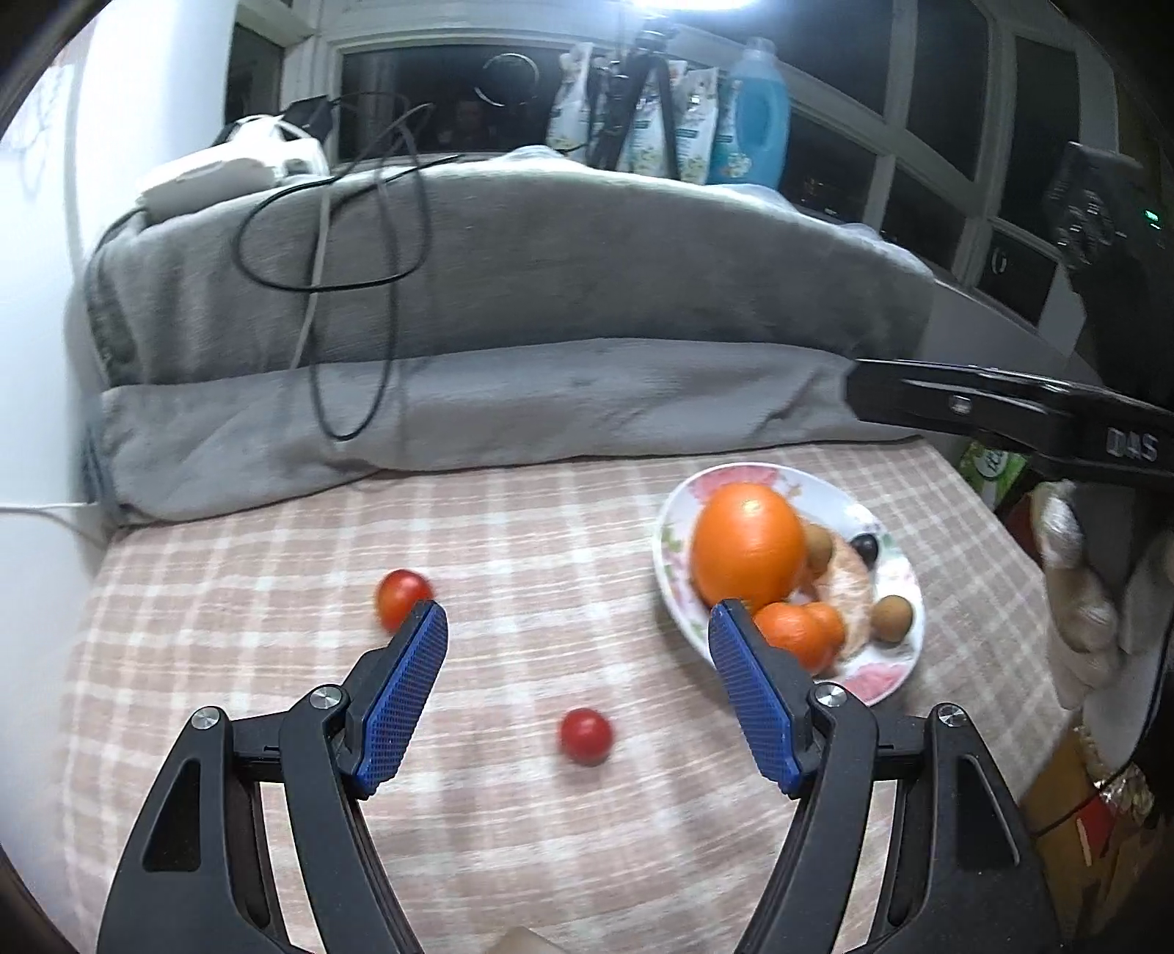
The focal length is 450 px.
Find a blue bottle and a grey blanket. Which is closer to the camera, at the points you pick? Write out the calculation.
Blue bottle: pixel (735, 160), depth ≈ 53.3 cm
Grey blanket: pixel (519, 398), depth ≈ 29.3 cm
Compare the depths: 29.3 < 53.3
Answer: grey blanket
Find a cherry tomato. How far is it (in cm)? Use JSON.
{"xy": [401, 588], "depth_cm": 20.5}
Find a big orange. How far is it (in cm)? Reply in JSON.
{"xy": [748, 555], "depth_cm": 20.2}
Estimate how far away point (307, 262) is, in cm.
23.0
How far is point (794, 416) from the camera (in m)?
0.374
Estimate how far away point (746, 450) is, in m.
0.367
